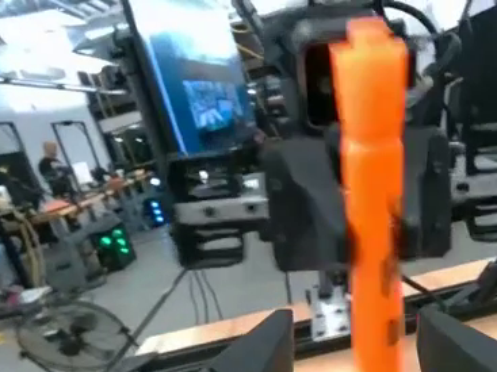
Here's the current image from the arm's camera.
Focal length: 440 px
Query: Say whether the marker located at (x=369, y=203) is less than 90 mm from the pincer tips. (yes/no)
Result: Yes
